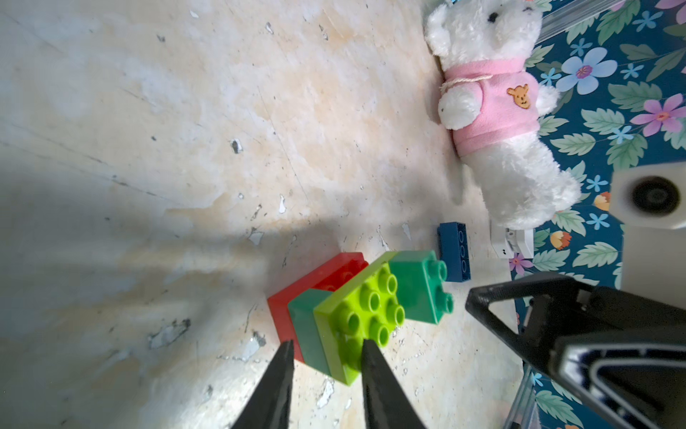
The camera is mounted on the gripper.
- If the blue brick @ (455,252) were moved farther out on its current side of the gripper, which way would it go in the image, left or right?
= right
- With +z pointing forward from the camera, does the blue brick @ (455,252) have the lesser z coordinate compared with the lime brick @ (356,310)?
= no
